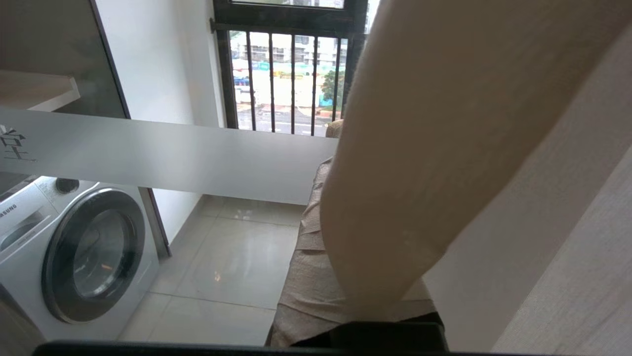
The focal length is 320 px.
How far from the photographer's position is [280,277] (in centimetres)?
167.6
